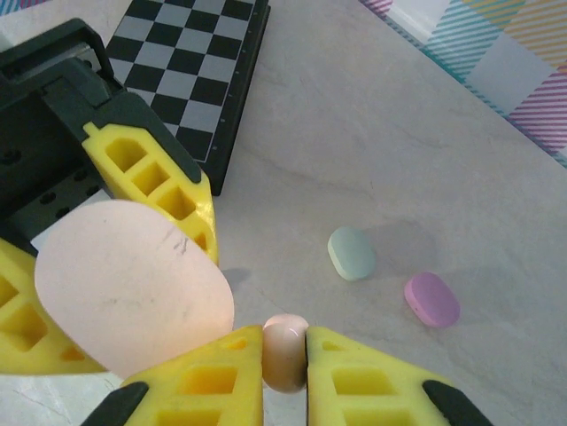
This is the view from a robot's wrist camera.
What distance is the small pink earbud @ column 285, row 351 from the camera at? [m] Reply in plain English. The small pink earbud @ column 285, row 351 lies at roughly 0.087 metres from the camera.
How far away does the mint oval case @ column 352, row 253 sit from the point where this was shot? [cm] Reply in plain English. Along the camera's viewing axis, the mint oval case @ column 352, row 253 is 37.0 centimetres out.
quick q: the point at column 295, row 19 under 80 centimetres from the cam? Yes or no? yes
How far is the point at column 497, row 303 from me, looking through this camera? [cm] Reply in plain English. Along the camera's viewing axis, the point at column 497, row 303 is 39.2 centimetres out.
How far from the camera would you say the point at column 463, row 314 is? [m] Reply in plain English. From the viewpoint of this photo, the point at column 463, row 314 is 0.382 metres away.
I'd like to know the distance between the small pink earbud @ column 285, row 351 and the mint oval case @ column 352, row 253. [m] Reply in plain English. As the crow flies, the small pink earbud @ column 285, row 351 to the mint oval case @ column 352, row 253 is 0.293 metres.
